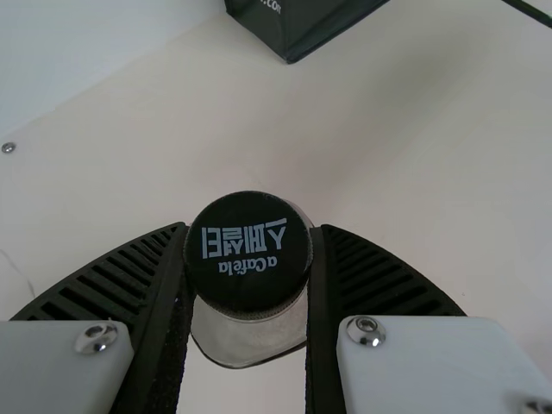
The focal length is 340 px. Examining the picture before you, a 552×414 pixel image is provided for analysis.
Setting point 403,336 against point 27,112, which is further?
point 27,112

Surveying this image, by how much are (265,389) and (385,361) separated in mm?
242

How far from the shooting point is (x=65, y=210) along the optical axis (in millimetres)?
341

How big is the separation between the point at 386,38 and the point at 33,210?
0.451 m

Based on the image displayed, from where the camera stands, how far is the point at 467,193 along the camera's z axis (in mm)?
331

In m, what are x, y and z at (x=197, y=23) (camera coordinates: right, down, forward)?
(-0.104, -0.234, 0.439)

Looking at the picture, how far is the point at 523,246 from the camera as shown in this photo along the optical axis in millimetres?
308

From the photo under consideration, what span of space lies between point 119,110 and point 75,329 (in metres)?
0.375

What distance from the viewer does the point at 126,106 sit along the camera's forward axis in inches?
15.44

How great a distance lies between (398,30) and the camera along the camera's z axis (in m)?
0.424

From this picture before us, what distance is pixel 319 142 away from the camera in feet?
1.187

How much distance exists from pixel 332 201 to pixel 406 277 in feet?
0.796

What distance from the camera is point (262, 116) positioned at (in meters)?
0.379

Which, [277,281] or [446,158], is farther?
[446,158]

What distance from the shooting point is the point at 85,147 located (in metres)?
0.372

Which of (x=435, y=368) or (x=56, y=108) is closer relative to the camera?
(x=435, y=368)

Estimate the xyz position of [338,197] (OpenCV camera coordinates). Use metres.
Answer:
(0.062, -0.005, 0.335)

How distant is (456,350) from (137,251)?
0.090 metres

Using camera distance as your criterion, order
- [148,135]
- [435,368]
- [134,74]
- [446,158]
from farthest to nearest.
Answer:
1. [134,74]
2. [148,135]
3. [446,158]
4. [435,368]

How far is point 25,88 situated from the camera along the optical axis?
1.184ft

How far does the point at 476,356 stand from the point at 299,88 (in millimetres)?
368

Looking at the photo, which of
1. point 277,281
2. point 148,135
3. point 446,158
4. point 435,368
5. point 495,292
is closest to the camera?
point 435,368

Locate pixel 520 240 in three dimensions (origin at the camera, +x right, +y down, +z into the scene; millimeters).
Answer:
(228, 36, 310)
